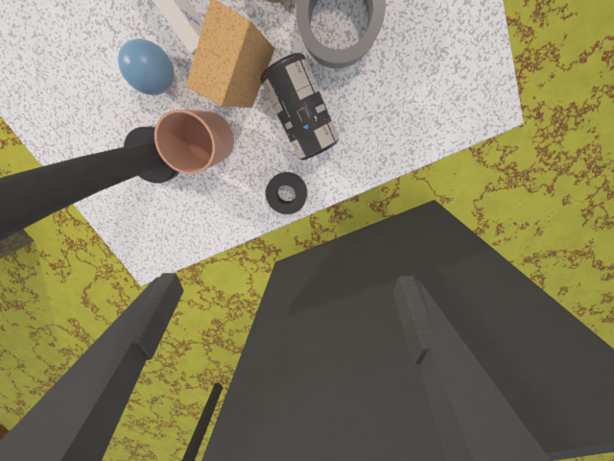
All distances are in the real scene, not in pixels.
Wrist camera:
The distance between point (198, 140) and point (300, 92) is 19 centimetres.
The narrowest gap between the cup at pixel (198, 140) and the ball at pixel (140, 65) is 4 centimetres.
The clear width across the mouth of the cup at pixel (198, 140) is 8 centimetres.
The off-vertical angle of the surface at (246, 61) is 0°.
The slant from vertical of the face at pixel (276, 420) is 0°.
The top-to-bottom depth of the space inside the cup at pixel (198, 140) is 8 centimetres.
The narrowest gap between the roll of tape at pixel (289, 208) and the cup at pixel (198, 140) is 8 centimetres.
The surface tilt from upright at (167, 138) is 0°.
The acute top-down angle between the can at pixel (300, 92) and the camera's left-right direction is 64°.
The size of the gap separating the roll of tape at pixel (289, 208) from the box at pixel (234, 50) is 11 centimetres.
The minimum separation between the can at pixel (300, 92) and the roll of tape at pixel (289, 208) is 3 centimetres.
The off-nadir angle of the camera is 24°.
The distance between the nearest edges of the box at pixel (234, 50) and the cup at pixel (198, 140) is 3 centimetres.
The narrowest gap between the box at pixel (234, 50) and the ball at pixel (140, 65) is 7 centimetres.
